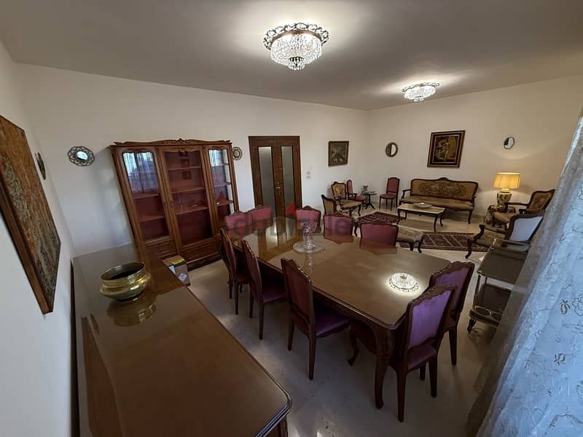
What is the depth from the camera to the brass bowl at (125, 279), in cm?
139.7
